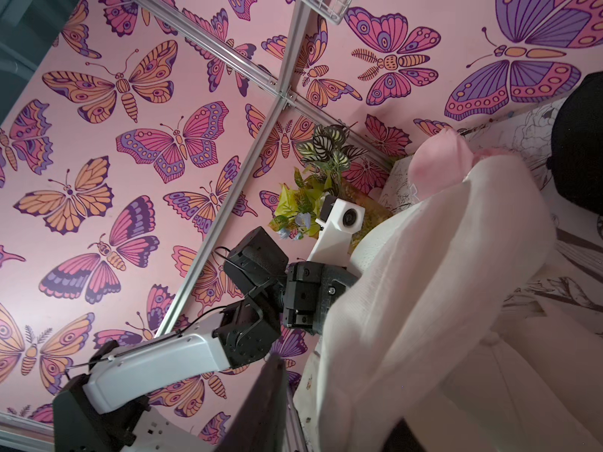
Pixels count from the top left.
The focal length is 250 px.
which of the surface at (328, 243) and the surface at (92, 66) does the camera see from farther away
=> the surface at (92, 66)
Need the closer of the surface at (65, 308) and the surface at (442, 63) to the camera.
=> the surface at (442, 63)
what is the distance from camera to the surface at (259, 110) minus the distance to the surface at (368, 417)
I need it in centimetres. No need to be exact.
=> 69cm
If you stretched a string from the surface at (368, 417) straight to the surface at (442, 63), how long would it be in centimetres? No need to be exact.
=> 54cm
How far is the surface at (573, 158) from me, looking through this camera in centimetres? No need to be exact.
=> 24cm
Could you work out the distance between the surface at (65, 308) and the surface at (92, 66) in centimetres? No need to be exact.
=> 58cm
